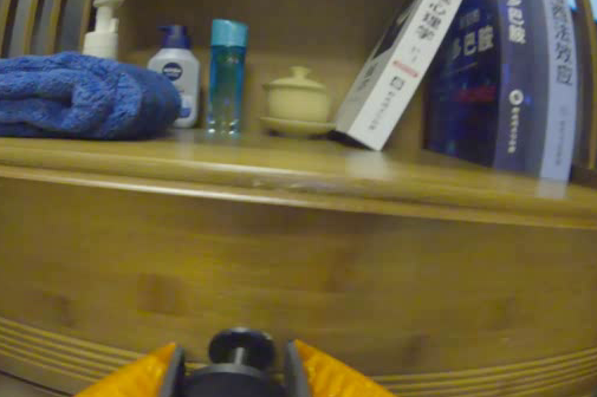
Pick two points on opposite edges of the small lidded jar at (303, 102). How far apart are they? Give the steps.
Real size ≈ 6.7 cm
Opposite edges: (264, 101), (331, 103)
Apparent size = √((331 - 264)² + (103 - 101)²) = 67 px
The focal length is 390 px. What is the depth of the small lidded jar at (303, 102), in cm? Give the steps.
Distance = focal length × real size / apparent size = 390 × 6.7 / 67 = 39.0 cm
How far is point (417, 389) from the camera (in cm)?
14.1
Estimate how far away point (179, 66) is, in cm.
40.0
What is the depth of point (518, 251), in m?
0.133
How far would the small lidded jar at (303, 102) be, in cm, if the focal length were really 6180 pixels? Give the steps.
Distance = focal length × real size / apparent size = 6180 × 6.7 / 67 = 618.0 cm
